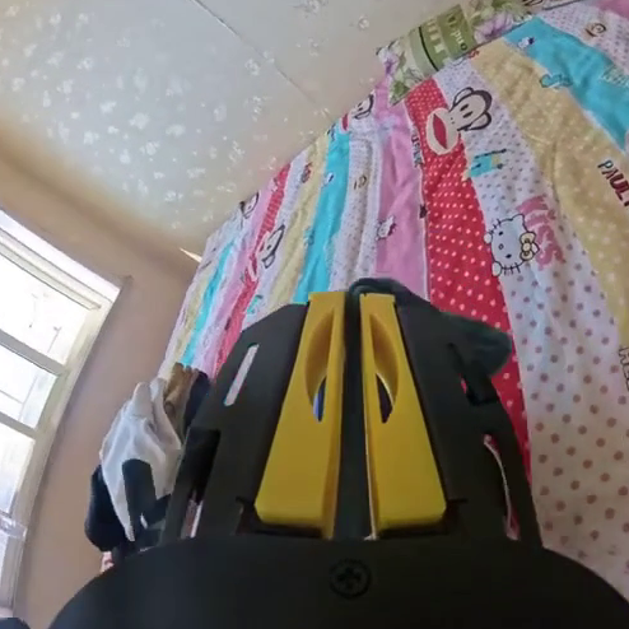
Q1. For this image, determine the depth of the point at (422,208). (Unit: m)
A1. 0.61

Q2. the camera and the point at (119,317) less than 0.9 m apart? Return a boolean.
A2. false

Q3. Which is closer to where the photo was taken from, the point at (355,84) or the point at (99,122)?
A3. point at (355,84)

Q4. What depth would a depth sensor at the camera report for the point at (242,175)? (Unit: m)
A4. 1.54

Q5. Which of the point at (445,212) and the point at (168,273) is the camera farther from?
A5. point at (168,273)

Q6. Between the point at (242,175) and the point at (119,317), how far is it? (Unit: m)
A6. 1.00

